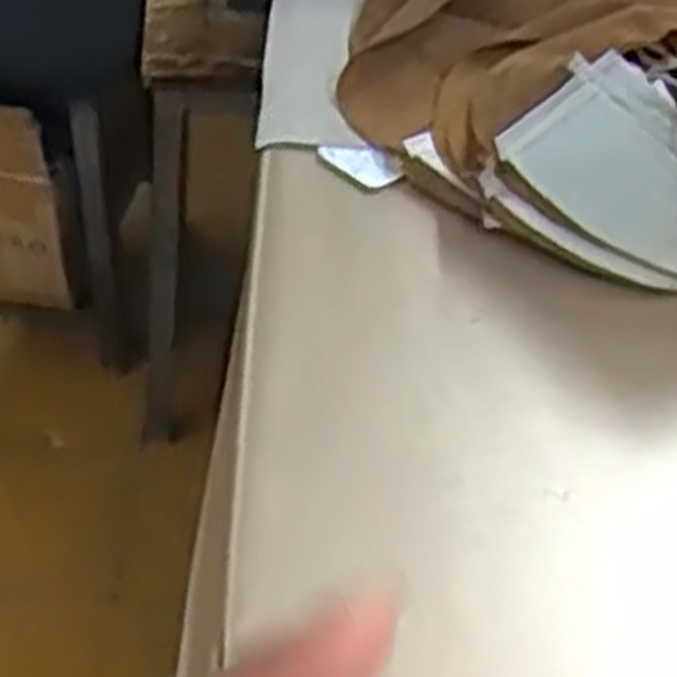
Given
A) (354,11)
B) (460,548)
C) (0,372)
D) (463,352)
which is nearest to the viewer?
(460,548)

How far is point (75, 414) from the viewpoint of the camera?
5.009 feet

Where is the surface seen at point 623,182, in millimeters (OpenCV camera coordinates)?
(146, -80, 648)

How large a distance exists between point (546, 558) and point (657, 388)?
0.124 m

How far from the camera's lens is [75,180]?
4.504ft

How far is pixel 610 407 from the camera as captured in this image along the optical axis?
2.131 feet

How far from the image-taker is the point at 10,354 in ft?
5.034

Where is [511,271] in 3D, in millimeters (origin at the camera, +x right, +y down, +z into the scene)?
(97, -37, 713)

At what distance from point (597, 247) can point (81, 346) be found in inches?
39.65

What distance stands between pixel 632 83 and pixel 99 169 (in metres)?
0.786

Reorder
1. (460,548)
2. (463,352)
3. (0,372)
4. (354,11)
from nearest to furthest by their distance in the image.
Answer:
(460,548)
(463,352)
(354,11)
(0,372)

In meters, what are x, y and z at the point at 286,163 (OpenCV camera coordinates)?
(-0.031, -0.104, 0.770)

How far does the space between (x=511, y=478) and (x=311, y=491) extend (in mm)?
96

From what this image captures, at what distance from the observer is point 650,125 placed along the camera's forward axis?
0.641 m

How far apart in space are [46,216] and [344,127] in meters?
0.687

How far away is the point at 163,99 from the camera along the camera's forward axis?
48.24 inches

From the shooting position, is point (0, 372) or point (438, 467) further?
point (0, 372)

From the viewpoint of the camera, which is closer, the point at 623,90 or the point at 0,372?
the point at 623,90

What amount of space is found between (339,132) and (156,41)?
1.630 ft

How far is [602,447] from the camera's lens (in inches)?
24.99

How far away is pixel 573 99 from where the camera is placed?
0.681 m

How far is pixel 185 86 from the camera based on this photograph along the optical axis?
3.996ft
